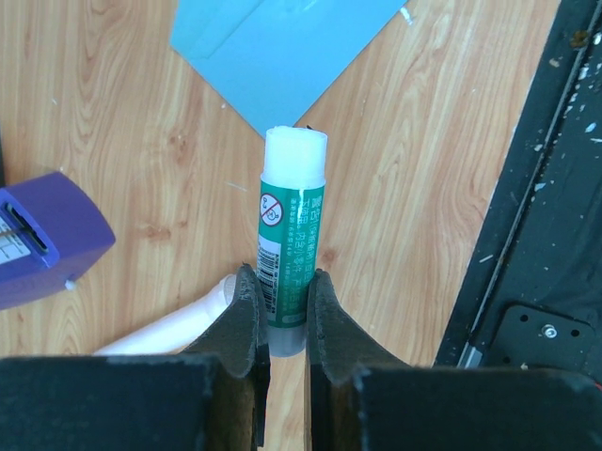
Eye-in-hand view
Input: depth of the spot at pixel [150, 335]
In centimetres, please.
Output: 38.9
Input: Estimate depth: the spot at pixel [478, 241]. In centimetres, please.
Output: 34.2
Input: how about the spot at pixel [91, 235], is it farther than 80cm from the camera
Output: No.
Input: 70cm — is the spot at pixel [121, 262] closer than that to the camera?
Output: Yes.
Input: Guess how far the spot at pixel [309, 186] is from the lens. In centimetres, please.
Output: 11.3
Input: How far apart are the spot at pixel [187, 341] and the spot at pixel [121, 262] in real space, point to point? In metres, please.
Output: 0.110
